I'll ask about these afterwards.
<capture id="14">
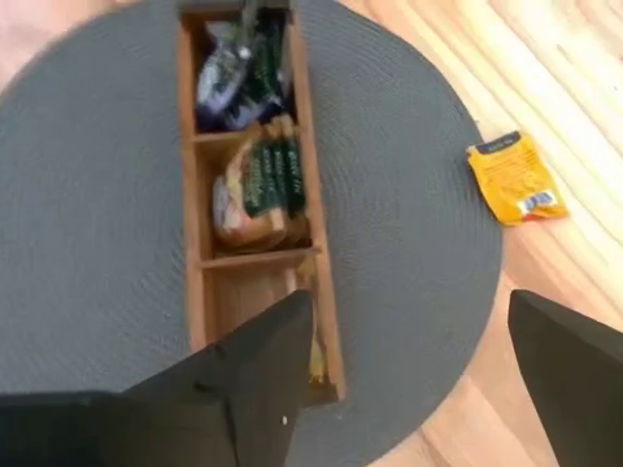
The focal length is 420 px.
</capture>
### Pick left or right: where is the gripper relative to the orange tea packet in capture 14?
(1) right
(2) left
2

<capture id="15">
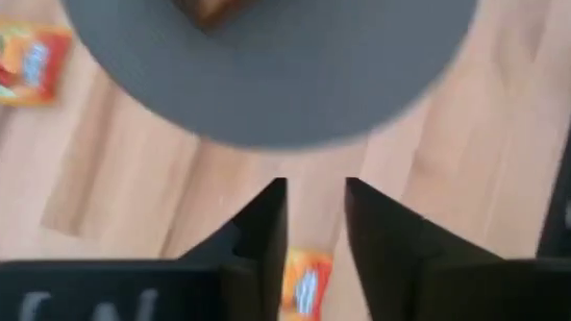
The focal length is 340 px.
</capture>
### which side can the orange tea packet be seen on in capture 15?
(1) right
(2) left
2

